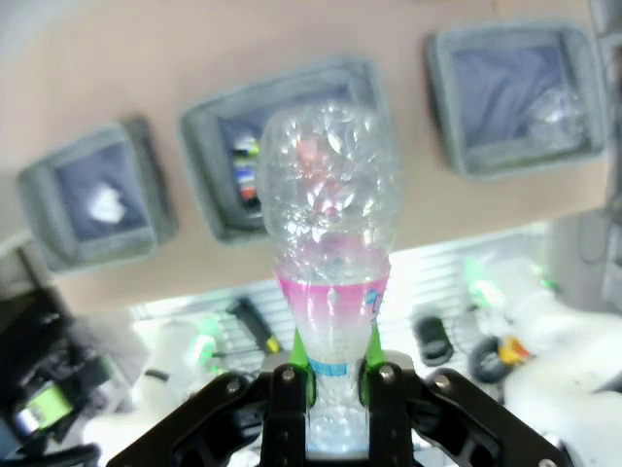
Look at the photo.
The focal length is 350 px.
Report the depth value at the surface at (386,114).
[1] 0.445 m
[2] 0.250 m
1
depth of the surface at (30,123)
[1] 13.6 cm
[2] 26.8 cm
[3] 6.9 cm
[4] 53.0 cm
4
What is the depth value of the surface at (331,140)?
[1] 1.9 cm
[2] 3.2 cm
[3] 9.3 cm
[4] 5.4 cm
3
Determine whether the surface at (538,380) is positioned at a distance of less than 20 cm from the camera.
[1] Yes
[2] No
2
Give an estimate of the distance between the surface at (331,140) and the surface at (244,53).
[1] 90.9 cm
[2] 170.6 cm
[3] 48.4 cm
3
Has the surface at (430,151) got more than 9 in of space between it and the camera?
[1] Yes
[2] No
1
